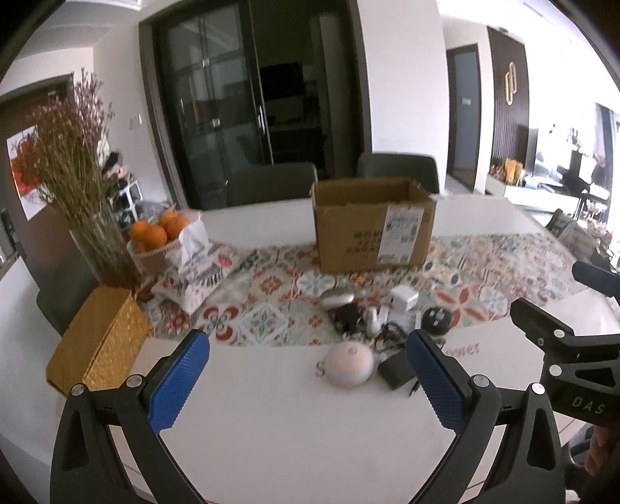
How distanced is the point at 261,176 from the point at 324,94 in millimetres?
1115

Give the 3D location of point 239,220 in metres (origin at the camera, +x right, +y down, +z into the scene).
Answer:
(-0.228, -0.144, 0.769)

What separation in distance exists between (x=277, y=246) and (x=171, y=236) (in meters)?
0.293

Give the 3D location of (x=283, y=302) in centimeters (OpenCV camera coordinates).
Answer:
(-4.6, 7.5, 45.0)

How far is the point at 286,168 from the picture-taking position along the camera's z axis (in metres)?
0.856

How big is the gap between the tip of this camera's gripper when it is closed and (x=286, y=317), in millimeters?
301

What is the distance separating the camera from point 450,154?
10.202 feet

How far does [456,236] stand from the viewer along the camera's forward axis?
1.852 feet

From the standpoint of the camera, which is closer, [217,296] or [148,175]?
[217,296]

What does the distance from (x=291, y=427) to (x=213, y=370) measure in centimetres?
16.1

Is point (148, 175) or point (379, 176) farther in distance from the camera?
point (148, 175)

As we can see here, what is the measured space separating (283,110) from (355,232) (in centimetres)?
181.5

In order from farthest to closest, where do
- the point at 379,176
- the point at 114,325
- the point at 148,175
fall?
the point at 148,175 > the point at 379,176 > the point at 114,325

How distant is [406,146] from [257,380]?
1679mm

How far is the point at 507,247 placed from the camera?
0.500 metres

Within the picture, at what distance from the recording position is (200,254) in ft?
1.597

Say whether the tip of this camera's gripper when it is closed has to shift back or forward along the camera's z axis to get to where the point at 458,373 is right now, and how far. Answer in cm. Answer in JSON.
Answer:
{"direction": "back", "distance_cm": 6.3}

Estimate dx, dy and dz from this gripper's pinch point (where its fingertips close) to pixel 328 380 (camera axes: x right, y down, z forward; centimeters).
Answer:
(3.1, 13.5, 18.6)

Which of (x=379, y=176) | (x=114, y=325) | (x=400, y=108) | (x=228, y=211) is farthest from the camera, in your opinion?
(x=400, y=108)

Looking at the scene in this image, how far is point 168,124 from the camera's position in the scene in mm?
1388

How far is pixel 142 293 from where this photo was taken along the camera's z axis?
0.474 metres

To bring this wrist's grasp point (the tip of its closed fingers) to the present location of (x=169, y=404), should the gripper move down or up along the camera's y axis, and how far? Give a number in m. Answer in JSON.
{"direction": "down", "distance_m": 0.017}

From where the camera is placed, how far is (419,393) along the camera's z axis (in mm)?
276

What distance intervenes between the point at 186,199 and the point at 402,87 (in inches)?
73.96

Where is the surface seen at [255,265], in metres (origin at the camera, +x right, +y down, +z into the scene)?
(-0.124, 0.004, 0.558)

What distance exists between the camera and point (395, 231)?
427mm

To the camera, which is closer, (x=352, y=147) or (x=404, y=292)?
(x=404, y=292)
